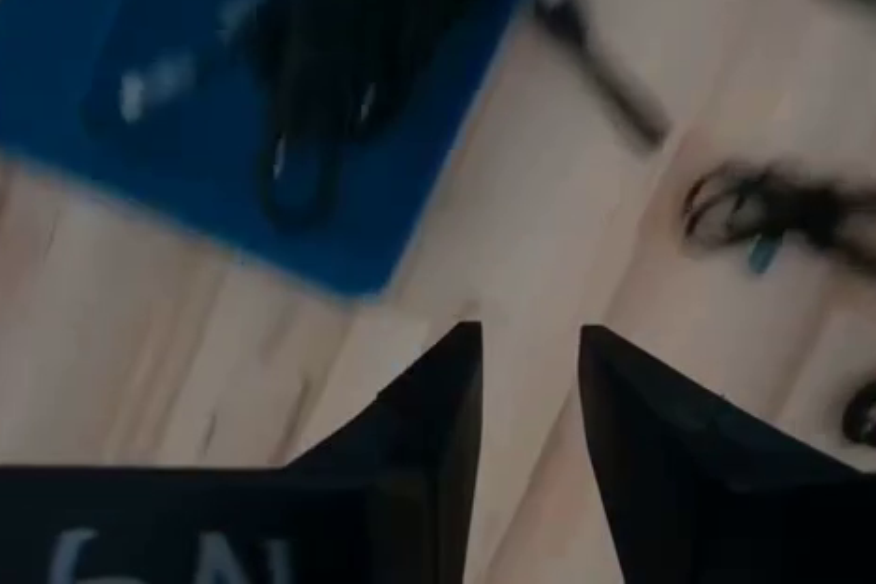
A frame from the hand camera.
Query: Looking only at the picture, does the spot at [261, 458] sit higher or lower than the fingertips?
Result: Lower.
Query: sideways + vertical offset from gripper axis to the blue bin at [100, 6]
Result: Left 20.1 centimetres, then up 6.9 centimetres.
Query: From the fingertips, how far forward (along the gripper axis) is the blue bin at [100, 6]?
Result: 22.1 centimetres.
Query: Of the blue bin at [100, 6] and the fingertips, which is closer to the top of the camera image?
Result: The blue bin at [100, 6].
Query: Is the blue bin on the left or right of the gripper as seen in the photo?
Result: Left.
